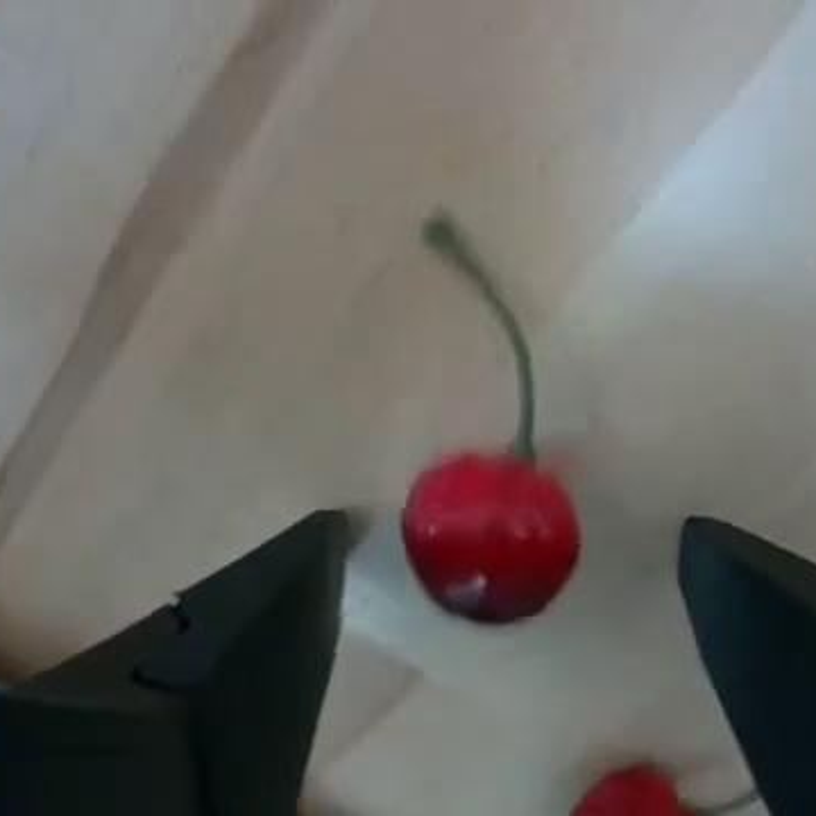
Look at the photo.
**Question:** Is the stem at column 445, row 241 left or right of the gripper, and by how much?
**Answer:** Left: 1.0 centimetres.

